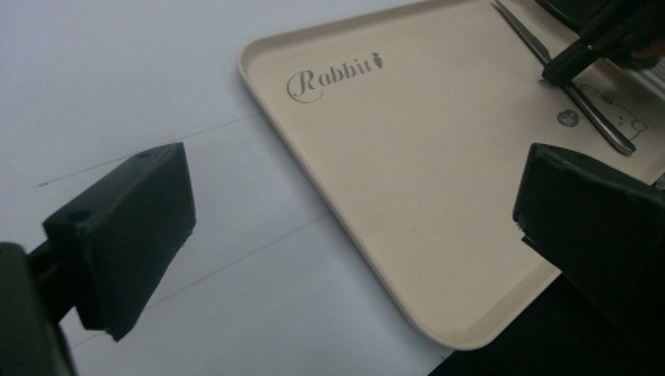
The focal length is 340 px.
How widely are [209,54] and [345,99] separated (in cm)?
11.1

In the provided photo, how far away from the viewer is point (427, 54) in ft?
1.047

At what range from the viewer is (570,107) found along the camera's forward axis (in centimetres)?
32.6

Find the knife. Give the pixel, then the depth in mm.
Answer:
[596,121], 319 mm

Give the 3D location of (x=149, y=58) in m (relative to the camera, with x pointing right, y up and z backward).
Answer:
(-0.133, 0.094, -0.245)

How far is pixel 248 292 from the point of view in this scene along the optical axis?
7.04 inches

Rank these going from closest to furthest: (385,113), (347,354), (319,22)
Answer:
(347,354), (385,113), (319,22)

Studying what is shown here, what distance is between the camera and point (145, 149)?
20.8 cm

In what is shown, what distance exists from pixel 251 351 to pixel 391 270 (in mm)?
89

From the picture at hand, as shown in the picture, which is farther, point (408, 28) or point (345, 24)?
point (408, 28)

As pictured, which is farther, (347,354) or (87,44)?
(87,44)

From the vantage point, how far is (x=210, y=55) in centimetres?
26.0

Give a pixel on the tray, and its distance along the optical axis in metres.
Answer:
(408, 195), 0.233 metres

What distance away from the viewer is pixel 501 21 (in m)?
0.380

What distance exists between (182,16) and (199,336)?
247 millimetres

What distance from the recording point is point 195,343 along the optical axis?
0.162 meters

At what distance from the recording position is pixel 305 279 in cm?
18.9

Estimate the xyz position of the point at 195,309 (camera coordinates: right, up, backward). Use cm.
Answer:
(-6.9, -6.0, -16.9)

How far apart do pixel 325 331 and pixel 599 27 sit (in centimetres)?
35.1
